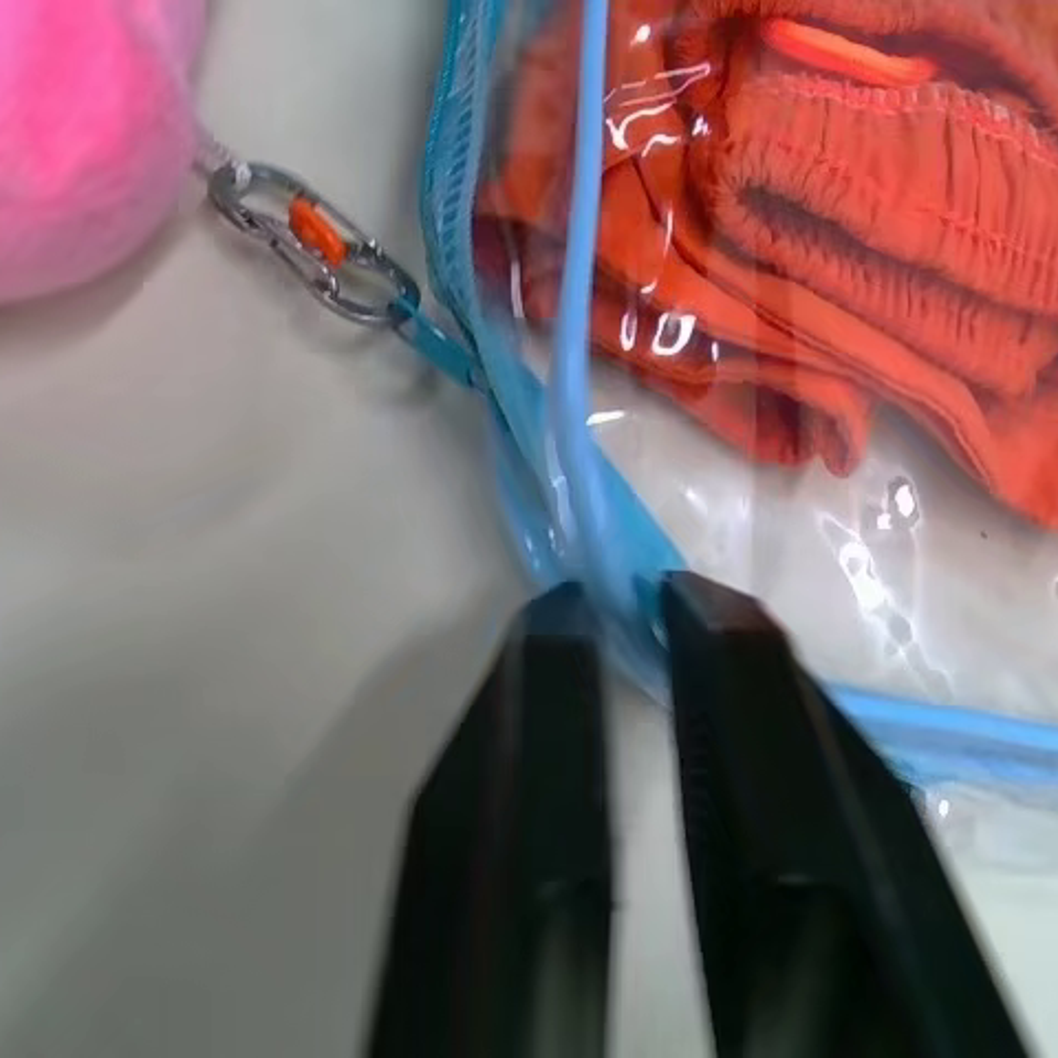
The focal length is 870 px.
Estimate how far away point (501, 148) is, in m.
0.112
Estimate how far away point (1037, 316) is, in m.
0.132
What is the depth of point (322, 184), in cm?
13.6
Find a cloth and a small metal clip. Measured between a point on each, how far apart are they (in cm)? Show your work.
Cloth: pixel (1010, 247), depth: about 12.6 cm
Small metal clip: pixel (338, 263), depth: about 12.8 cm
Difference across the image: about 9.9 cm
Depth difference = 12.8 - 12.6 = 0.2 cm
Total distance = sqrt(difference across the image^2 + depth difference^2) = sqrt(9.9^2 + 0.2^2) = 9.9 cm
